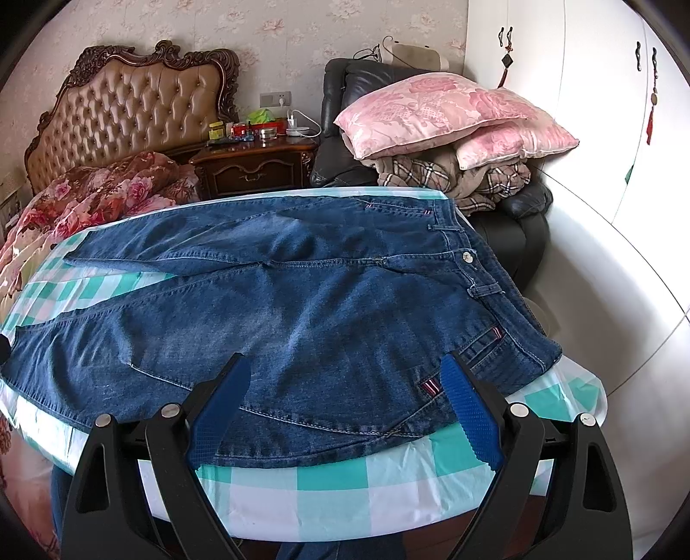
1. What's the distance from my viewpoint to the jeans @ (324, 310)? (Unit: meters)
0.287 meters.
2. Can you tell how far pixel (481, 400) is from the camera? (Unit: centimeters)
7.5 centimeters.
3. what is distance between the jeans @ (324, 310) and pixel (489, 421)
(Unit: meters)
0.232 meters.
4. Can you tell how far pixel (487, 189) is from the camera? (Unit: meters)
0.769 meters.
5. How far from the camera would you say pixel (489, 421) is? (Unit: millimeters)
66 millimeters.
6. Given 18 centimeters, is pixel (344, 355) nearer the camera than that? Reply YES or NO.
NO.
